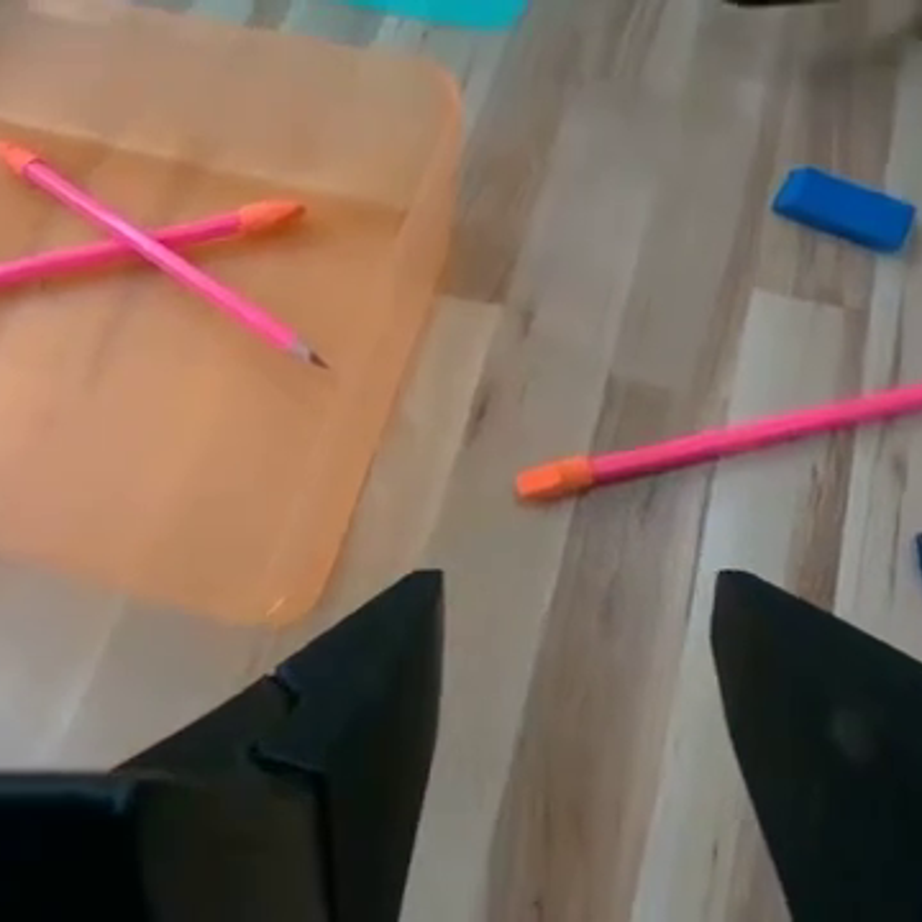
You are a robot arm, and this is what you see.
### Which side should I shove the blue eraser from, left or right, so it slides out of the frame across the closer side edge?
left

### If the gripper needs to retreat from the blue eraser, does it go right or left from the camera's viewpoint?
left

